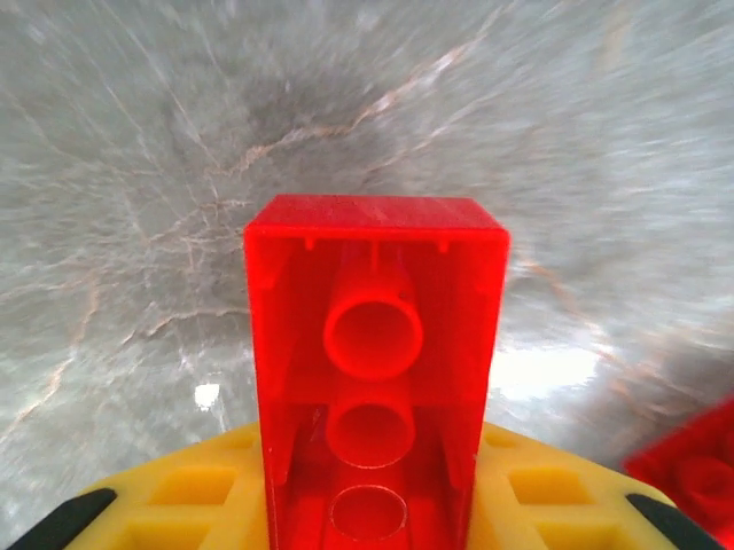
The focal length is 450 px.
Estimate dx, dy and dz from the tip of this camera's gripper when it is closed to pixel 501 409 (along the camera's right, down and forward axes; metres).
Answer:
(0.039, 0.004, 0.036)

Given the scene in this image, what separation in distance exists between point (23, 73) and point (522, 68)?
0.106m

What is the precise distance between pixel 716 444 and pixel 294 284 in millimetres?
141

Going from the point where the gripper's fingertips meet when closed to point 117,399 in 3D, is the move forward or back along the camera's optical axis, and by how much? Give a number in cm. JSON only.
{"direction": "forward", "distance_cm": 2.2}

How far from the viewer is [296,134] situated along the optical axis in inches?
3.95

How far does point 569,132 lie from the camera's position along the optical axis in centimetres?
10.6

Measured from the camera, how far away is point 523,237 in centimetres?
11.4

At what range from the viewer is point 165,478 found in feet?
0.215

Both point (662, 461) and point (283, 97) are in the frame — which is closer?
point (283, 97)

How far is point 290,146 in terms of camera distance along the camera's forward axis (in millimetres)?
101

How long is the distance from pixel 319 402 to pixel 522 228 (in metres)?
0.074

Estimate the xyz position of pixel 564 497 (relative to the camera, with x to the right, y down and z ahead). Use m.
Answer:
(0.030, 0.033, 0.067)

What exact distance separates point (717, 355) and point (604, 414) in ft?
0.120

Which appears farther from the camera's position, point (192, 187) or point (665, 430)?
point (665, 430)

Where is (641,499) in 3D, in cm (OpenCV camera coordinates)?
(3.8, 3.1, 6.1)

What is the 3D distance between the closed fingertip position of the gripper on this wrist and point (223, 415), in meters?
0.047

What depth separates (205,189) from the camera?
10.2 cm

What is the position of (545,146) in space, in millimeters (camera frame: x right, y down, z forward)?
(44, -31, 107)

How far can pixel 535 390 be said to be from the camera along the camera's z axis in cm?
12.9

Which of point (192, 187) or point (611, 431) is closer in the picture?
point (192, 187)

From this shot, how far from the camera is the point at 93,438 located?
119mm

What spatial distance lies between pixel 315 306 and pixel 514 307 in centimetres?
7.4

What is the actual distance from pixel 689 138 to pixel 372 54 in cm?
8.1

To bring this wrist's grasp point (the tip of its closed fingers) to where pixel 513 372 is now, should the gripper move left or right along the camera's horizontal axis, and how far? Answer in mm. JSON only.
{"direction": "right", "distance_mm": 41}

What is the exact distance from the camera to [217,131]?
0.098 m
